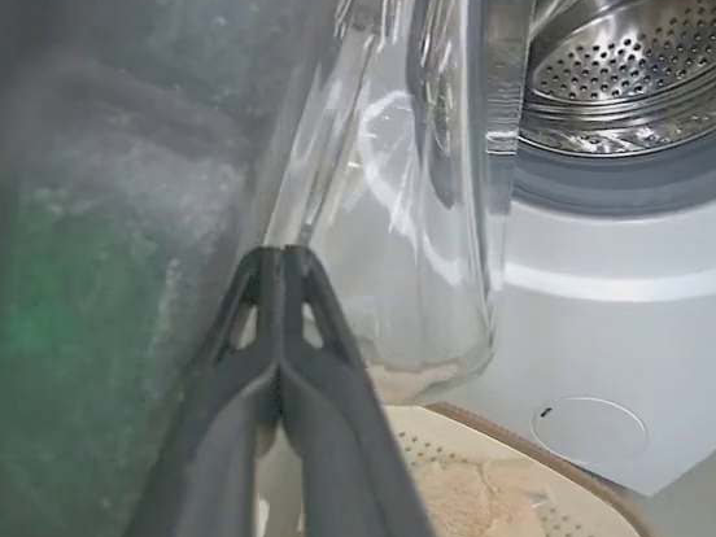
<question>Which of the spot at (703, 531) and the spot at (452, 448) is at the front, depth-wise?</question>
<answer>spot at (452, 448)</answer>
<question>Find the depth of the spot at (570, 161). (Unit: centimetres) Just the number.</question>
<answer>59.4</answer>
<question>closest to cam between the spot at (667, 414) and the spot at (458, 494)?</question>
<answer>spot at (458, 494)</answer>
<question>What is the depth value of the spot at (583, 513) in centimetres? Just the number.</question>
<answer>61.0</answer>
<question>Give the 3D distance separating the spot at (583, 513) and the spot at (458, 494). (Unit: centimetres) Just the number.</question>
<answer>12.4</answer>
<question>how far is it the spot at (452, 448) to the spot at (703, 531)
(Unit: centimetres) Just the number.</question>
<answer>39.7</answer>
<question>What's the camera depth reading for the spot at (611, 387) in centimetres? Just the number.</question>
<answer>68.0</answer>
